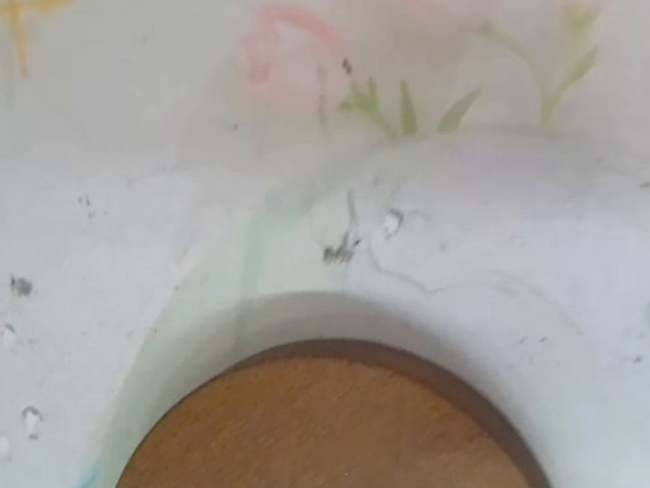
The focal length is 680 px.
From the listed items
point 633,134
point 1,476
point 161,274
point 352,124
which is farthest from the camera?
point 1,476

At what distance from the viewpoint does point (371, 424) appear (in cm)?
15.4

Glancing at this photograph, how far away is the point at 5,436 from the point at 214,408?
0.209 feet

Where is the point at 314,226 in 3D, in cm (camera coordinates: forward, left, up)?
(16.4, 0.1, 0.4)

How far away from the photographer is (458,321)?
0.503 ft

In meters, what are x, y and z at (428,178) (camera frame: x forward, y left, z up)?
(0.151, -0.023, 0.014)

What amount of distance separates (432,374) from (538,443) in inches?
1.11

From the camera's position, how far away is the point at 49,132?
186mm

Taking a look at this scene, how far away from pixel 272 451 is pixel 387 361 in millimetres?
32

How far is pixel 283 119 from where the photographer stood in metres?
0.16

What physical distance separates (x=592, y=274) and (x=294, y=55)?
81 millimetres

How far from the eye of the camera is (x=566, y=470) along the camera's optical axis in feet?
0.48

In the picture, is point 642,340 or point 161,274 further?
point 161,274

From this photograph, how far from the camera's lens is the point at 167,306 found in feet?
0.59

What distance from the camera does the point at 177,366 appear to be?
0.18m

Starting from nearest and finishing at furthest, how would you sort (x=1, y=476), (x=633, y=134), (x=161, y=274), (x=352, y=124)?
(x=633, y=134), (x=352, y=124), (x=161, y=274), (x=1, y=476)

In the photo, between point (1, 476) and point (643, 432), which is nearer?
point (643, 432)

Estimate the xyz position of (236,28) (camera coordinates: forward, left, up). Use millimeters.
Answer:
(164, 18, 46)

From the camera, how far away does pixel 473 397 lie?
151mm

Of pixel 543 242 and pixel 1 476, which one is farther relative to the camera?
pixel 1 476

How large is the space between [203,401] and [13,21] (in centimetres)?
9.5

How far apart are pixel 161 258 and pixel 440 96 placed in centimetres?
7.6

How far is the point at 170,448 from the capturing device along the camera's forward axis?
173mm
